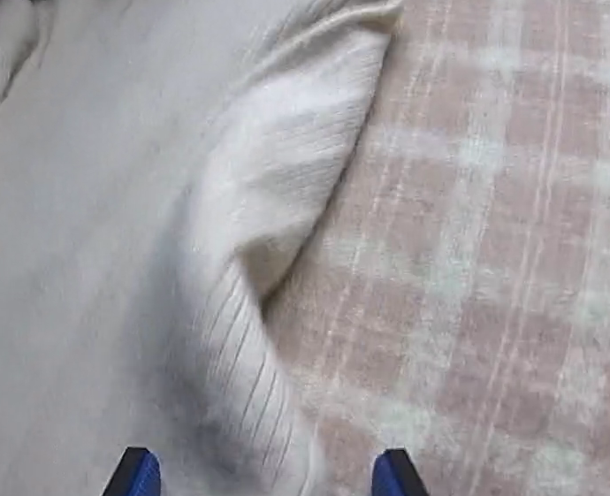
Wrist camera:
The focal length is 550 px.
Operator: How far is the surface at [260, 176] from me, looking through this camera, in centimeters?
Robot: 14.1
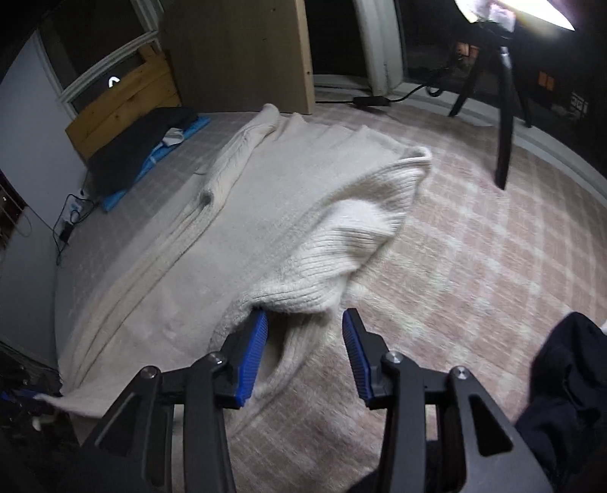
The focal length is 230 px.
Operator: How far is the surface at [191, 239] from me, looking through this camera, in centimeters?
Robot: 22.0
